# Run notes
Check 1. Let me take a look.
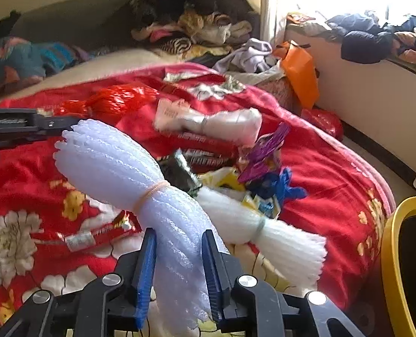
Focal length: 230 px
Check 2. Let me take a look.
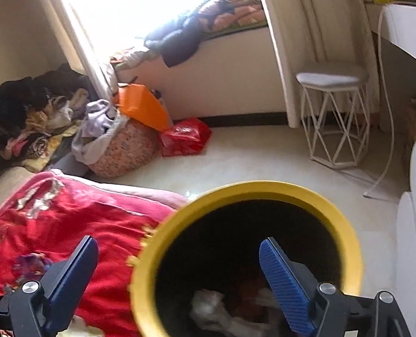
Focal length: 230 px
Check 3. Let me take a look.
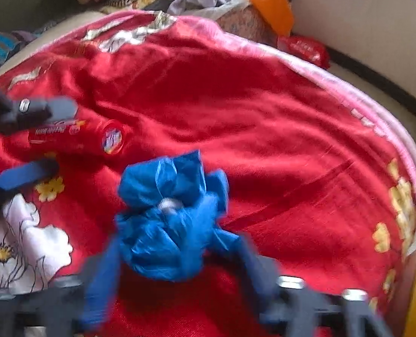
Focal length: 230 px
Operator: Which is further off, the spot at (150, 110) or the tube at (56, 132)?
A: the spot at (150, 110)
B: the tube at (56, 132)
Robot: A
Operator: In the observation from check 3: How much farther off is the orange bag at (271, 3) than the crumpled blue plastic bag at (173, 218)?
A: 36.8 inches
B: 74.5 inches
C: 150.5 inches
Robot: A
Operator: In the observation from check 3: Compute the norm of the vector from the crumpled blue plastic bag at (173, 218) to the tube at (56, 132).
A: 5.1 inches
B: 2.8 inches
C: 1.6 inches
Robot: A
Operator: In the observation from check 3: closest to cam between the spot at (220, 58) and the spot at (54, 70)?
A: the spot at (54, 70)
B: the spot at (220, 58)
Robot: B
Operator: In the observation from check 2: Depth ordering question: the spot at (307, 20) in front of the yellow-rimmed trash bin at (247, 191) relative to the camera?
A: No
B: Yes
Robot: A
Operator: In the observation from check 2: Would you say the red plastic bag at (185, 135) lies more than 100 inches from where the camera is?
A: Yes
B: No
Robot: B
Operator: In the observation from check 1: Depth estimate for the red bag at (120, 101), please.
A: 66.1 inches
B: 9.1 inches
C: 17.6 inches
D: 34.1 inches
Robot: B
